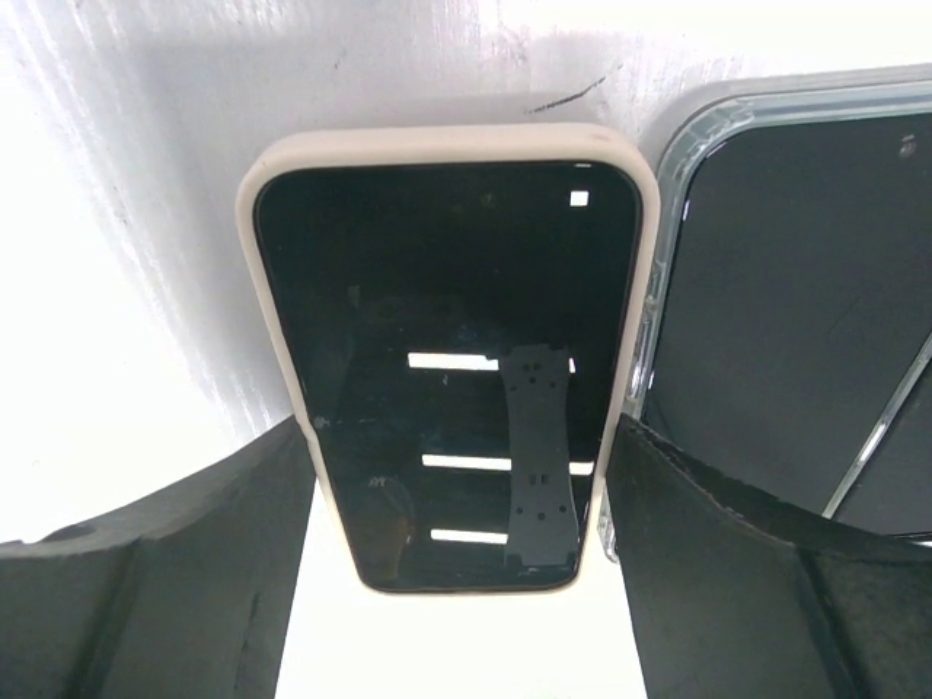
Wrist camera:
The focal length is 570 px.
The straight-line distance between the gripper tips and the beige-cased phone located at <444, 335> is 0.04 m.
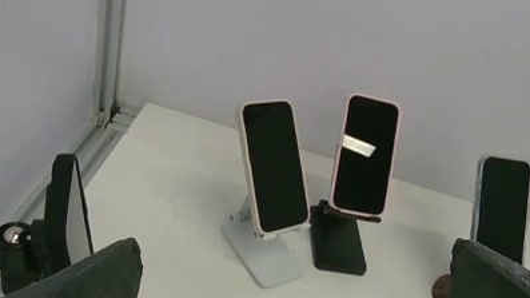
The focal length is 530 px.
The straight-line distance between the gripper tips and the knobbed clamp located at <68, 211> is 0.21 m.
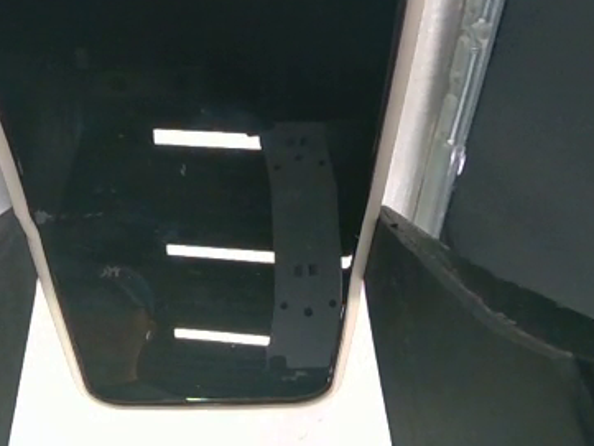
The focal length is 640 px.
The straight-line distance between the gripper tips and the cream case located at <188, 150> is 0.04 m.
